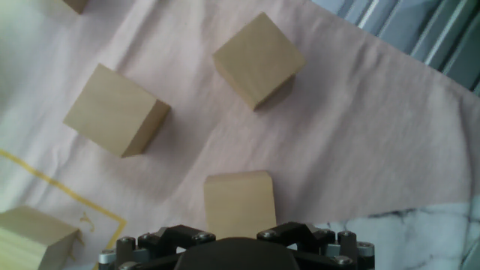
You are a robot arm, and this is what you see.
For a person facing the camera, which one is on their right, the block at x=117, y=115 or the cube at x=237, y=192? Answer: The block
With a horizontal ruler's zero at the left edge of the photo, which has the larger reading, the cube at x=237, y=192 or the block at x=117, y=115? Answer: The cube
